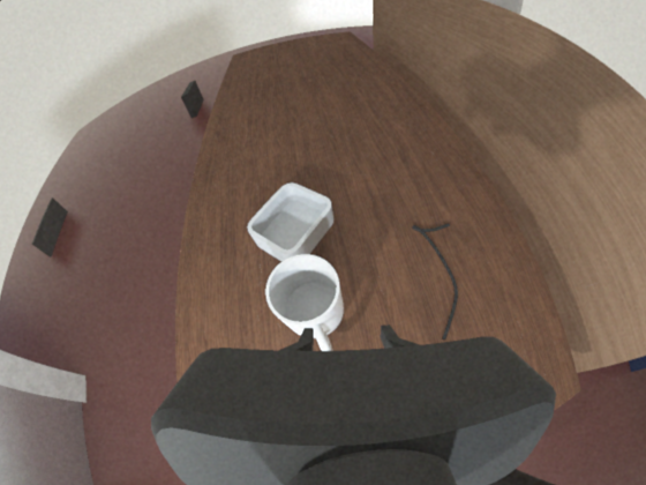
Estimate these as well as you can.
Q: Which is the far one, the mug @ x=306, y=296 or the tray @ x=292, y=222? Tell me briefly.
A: For the mug @ x=306, y=296 versus the tray @ x=292, y=222, the deeper object is the tray.
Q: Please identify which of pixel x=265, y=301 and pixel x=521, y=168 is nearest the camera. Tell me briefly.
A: Comparing how far pixel x=265, y=301 and pixel x=521, y=168 are from the camera, the nearer is pixel x=265, y=301.
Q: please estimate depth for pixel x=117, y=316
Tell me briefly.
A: The range from the camera to pixel x=117, y=316 is 111.5 centimeters.
